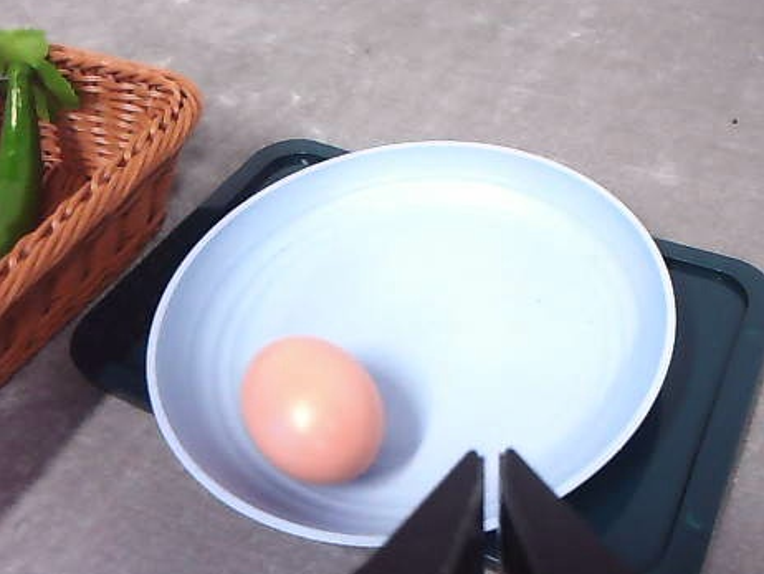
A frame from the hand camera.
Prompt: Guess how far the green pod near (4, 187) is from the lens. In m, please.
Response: 0.329 m

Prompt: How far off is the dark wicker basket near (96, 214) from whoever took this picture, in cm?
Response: 29.0 cm

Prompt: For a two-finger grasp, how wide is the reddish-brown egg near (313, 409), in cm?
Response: 5.5 cm

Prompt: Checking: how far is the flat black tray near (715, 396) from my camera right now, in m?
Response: 0.283 m

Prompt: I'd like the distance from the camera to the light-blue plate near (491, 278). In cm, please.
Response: 32.3 cm

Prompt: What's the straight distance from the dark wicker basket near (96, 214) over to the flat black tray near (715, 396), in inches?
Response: 9.7 in

